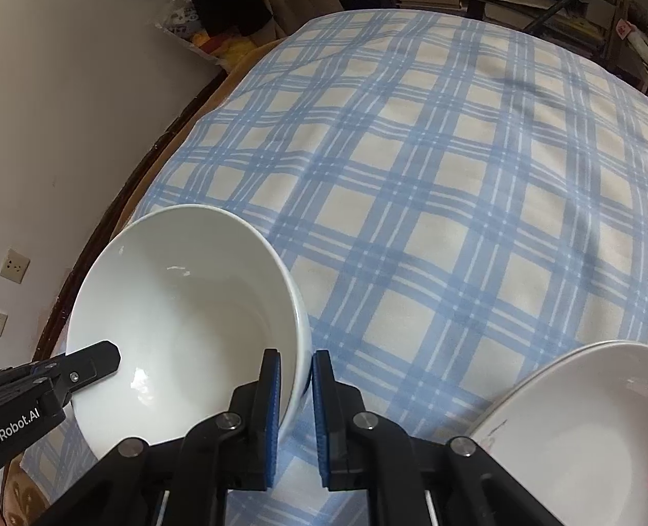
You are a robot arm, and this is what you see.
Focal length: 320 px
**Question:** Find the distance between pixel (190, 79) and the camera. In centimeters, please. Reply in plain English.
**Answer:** Pixel (190, 79) is at a depth of 91.1 cm.

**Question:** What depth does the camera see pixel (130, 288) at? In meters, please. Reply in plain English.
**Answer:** Pixel (130, 288) is at a depth of 0.155 m.

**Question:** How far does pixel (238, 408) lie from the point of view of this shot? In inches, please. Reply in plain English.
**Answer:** Along the camera's viewing axis, pixel (238, 408) is 3.2 in out.

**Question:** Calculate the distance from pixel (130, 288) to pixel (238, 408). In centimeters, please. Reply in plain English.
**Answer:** The distance of pixel (130, 288) from pixel (238, 408) is about 11.6 cm.

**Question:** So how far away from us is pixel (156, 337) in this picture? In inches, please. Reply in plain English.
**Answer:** The distance from the camera to pixel (156, 337) is 6.4 in.

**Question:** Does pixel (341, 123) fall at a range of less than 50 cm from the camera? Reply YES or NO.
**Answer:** YES

